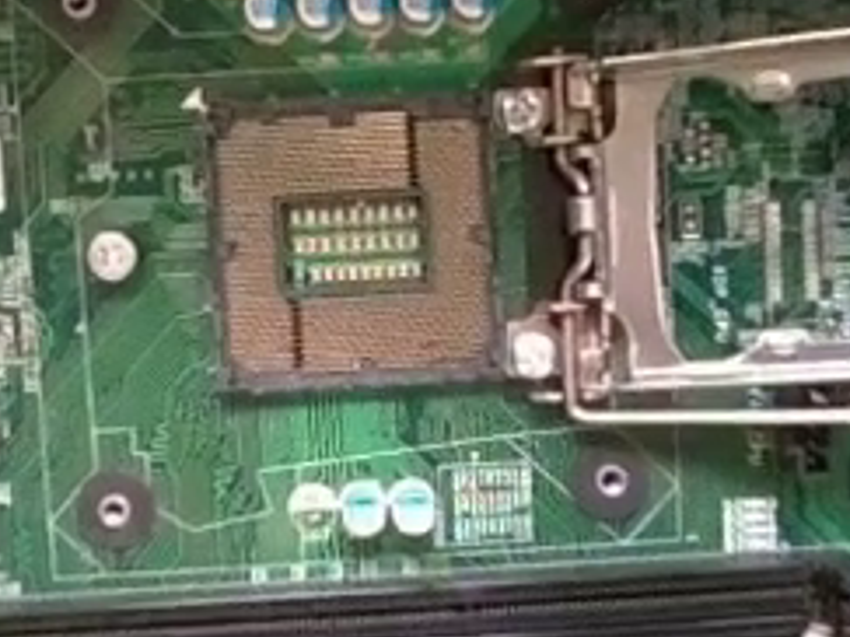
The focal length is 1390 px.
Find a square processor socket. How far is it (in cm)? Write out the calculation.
Pixel: (355, 211)
Edges: (351, 115), (357, 388)
Apparent size = √((357 − 351)² + (388 − 115)²) = 273 px
Physical size ≈ 4.0 cm
Distance from the camera = focal length × physical size / apparent size = 1390 × 4.0 / 273 = 20.4 cm
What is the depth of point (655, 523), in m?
0.209
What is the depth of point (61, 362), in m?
0.206
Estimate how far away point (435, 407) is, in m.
0.207
